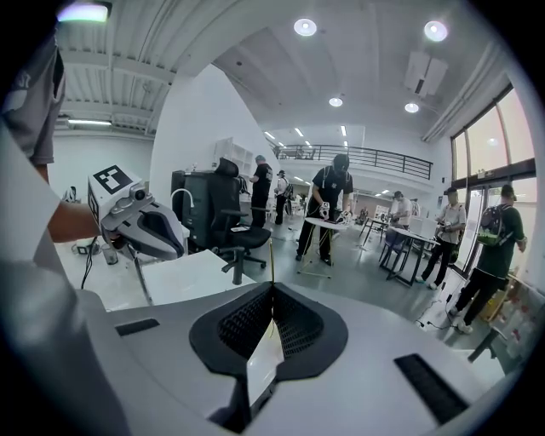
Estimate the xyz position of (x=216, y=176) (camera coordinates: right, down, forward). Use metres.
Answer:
(-0.576, -0.429, 1.205)

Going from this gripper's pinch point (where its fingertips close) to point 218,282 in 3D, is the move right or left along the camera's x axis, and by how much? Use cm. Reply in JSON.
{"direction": "left", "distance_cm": 25.0}

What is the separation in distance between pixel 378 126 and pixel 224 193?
693.3 centimetres

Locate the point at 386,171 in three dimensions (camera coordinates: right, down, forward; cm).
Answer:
(454.9, -191.5, 401.7)

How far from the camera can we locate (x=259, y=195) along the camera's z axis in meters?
2.326

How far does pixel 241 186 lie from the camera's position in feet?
9.220

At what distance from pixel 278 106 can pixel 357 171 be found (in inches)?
190.41

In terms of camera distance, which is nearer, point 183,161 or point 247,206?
point 183,161

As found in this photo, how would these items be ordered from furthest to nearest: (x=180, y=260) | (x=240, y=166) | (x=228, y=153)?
(x=240, y=166) → (x=228, y=153) → (x=180, y=260)

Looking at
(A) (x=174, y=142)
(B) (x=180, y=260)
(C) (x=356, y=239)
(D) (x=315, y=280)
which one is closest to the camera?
(B) (x=180, y=260)

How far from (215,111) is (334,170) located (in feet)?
8.768

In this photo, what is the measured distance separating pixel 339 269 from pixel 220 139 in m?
3.415

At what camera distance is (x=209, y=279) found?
0.535m

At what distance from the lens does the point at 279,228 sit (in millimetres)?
3349

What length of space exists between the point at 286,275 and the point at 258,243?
1.920 feet

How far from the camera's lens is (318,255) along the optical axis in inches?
83.45

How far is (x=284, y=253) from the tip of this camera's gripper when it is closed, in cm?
196.3

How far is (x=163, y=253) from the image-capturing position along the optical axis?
14.8 cm

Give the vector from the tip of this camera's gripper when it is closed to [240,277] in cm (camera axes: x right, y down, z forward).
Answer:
(-14.3, 21.3, 44.0)

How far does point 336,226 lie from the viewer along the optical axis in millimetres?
1353

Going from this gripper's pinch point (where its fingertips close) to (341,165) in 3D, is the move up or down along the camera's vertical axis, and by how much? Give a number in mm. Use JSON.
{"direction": "up", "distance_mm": 644}

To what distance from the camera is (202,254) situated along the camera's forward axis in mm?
716

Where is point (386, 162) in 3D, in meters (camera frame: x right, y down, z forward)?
(4.766, -2.403, 4.124)

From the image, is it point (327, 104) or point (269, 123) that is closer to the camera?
point (327, 104)

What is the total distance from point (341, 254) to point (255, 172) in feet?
7.430

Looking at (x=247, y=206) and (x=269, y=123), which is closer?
(x=247, y=206)

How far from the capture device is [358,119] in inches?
164.58
